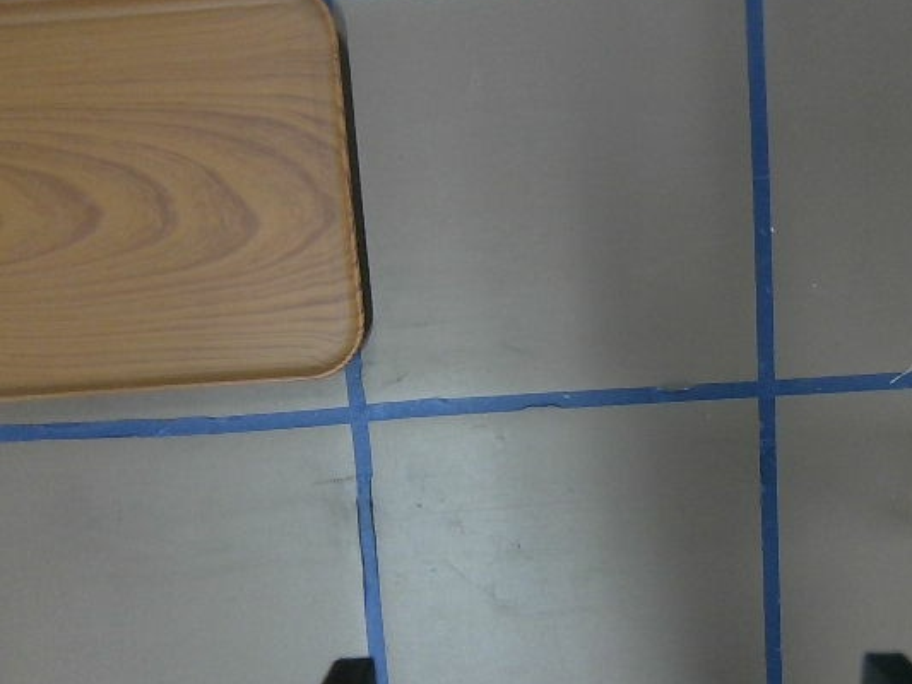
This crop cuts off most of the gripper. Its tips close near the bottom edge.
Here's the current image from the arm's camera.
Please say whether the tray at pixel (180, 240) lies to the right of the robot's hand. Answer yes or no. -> no
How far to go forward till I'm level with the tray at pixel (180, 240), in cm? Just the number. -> 30.6
